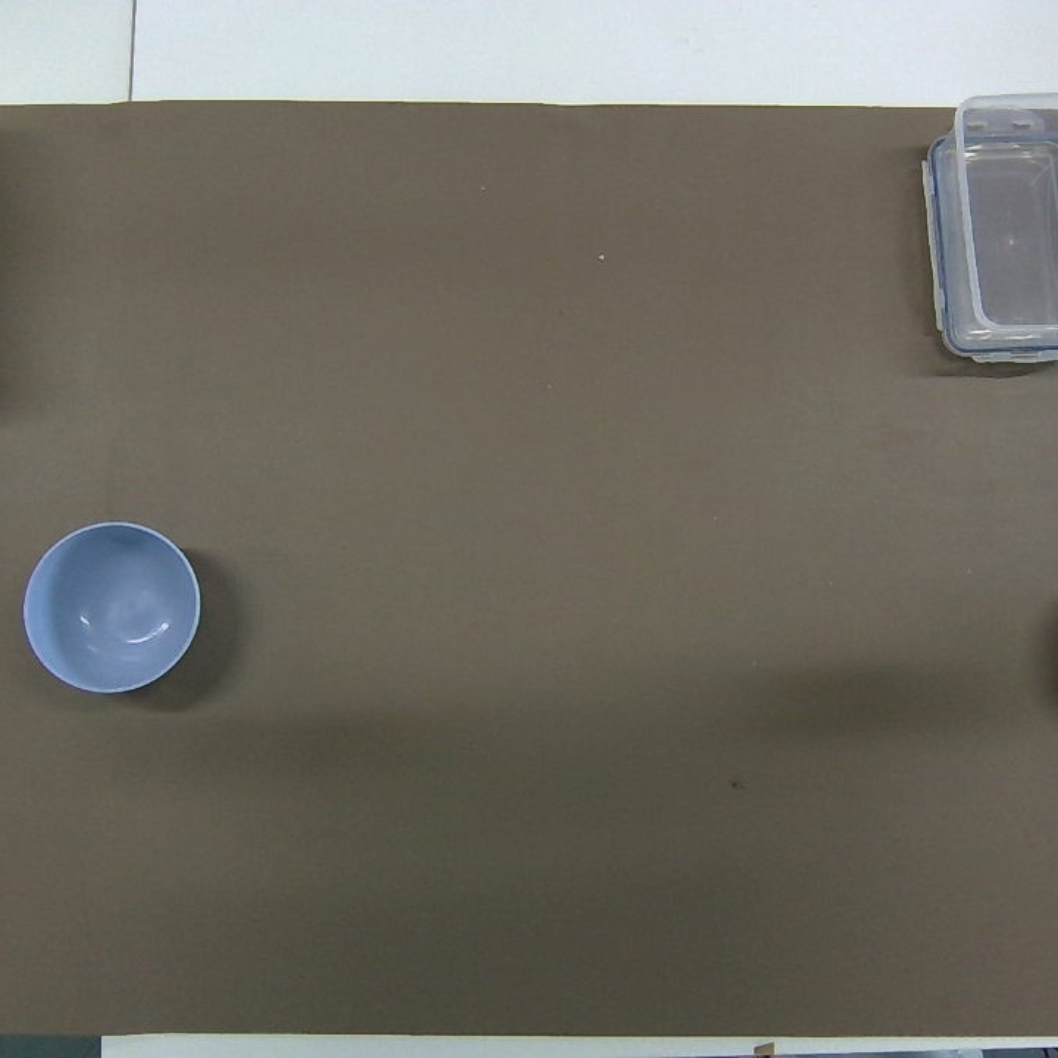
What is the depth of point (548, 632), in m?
0.846
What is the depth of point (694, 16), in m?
0.915
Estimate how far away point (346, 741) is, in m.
0.841
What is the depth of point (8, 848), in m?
0.822
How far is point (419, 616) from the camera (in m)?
0.850
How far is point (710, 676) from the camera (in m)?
0.844
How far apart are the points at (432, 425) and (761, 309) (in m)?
0.305
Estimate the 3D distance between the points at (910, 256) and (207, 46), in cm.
65.7
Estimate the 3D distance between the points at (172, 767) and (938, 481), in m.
0.692
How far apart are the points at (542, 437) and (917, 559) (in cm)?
33.5
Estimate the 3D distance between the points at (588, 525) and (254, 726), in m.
0.327
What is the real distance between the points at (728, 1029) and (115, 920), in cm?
50.4
